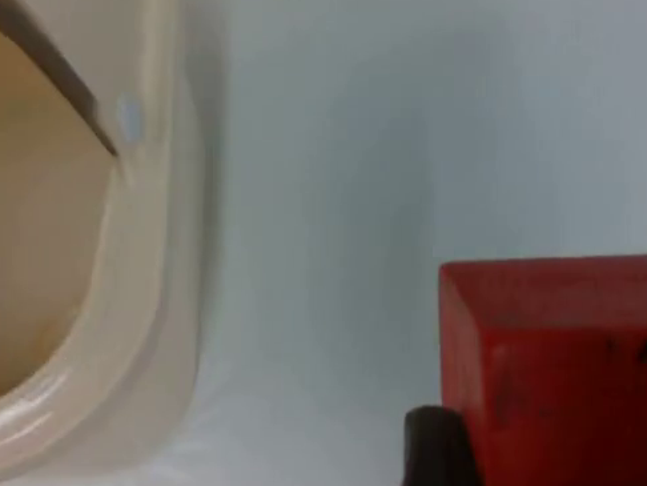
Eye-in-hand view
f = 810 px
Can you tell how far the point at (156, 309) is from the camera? It's roughly 0.277 m from the lens.
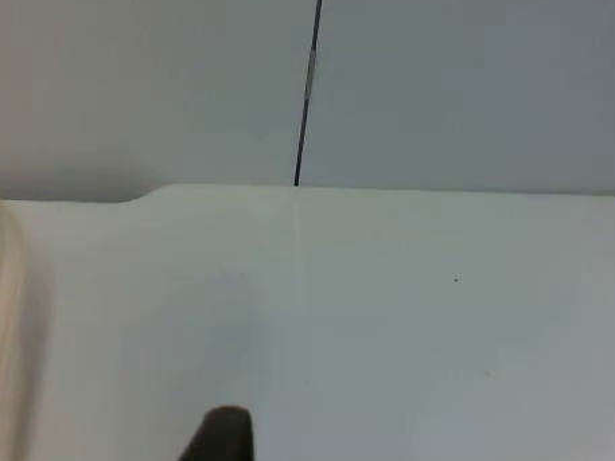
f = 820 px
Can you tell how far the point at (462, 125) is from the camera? It's roughly 0.712 m from the lens.
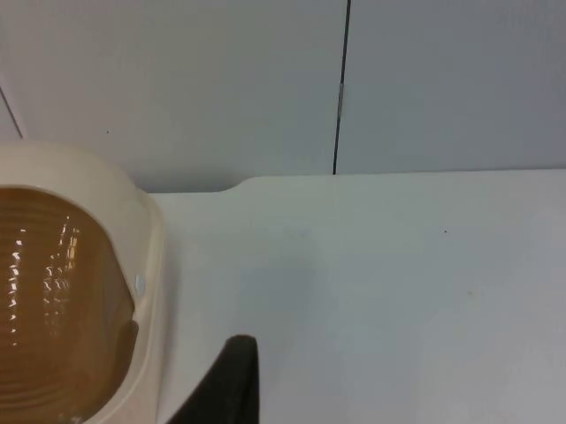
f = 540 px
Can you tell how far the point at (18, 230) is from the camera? It's roughly 0.363 m from the lens.
